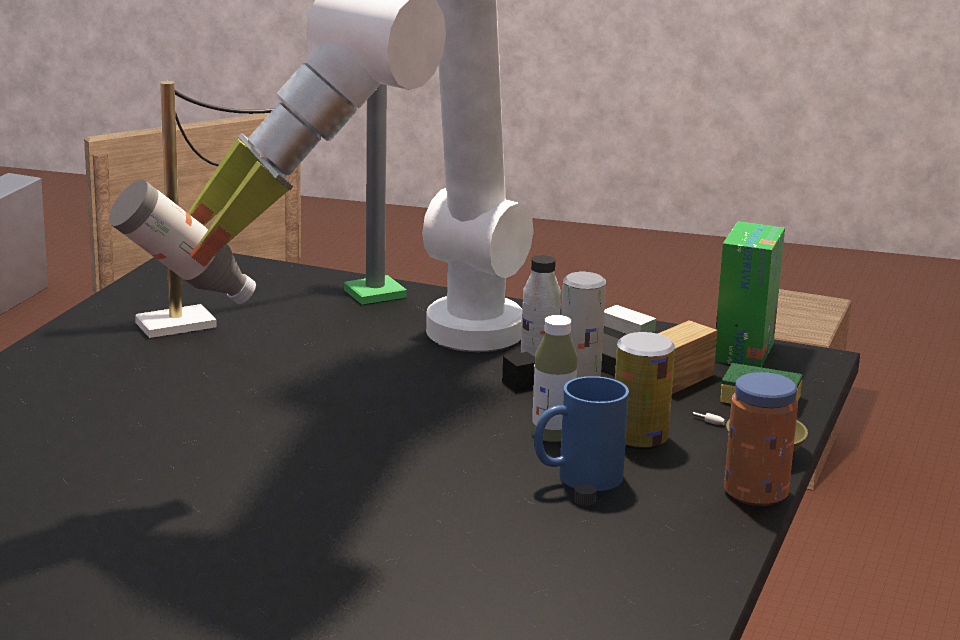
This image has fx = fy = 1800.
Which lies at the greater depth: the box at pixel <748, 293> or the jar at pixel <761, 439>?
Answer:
the box
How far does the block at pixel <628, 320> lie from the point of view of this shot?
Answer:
2.39 m
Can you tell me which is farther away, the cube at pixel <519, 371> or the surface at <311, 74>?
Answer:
the cube at pixel <519, 371>
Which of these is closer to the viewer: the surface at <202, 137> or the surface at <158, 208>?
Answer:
the surface at <158, 208>
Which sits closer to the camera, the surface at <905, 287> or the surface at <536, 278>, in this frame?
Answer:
the surface at <536, 278>
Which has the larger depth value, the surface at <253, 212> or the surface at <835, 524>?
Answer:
the surface at <835, 524>
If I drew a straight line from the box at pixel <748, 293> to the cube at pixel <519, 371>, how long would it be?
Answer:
0.31 m
